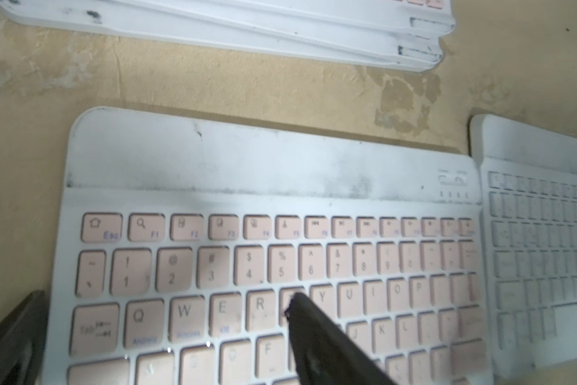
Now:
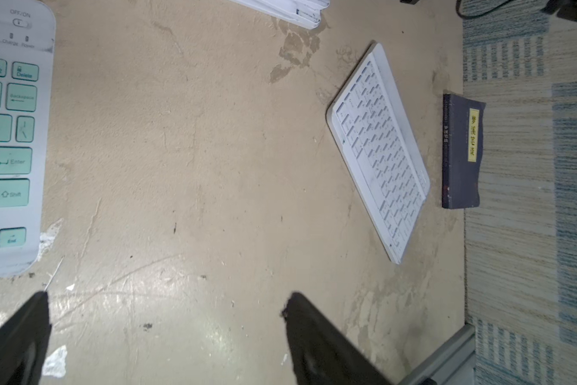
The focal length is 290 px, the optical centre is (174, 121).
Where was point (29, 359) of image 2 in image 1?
on the gripper
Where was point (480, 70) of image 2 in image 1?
out of view
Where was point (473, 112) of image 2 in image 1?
out of view
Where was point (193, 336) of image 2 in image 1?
out of view
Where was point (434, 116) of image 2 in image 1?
out of view
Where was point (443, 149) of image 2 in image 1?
out of view
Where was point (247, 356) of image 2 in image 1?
out of view
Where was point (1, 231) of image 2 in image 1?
out of view
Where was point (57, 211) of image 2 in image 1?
out of view
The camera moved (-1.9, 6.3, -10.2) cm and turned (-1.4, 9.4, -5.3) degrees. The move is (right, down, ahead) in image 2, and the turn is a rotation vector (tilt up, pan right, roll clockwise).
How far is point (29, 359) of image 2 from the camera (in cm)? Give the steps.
Same point in image 1: it moves with the camera, so can't triangulate
Depth by eye ≈ 8.2 cm
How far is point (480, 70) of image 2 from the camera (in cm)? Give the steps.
Same point in image 1: out of view, so can't triangulate
Depth by eye ≈ 54.3 cm
